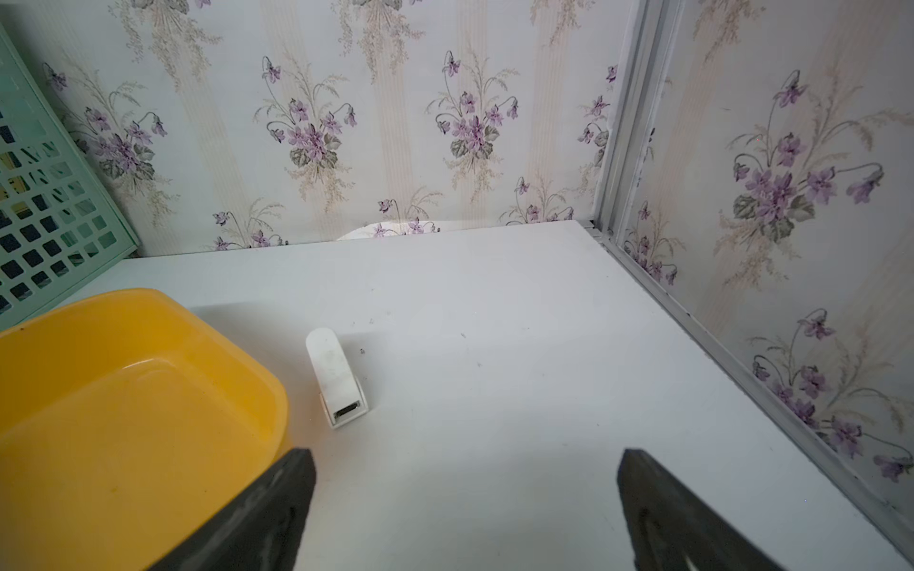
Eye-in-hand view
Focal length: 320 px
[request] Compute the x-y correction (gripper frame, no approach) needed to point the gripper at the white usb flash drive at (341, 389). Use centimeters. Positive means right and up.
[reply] -7.9, -6.8
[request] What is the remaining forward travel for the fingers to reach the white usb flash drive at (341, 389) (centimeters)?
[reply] 10.1
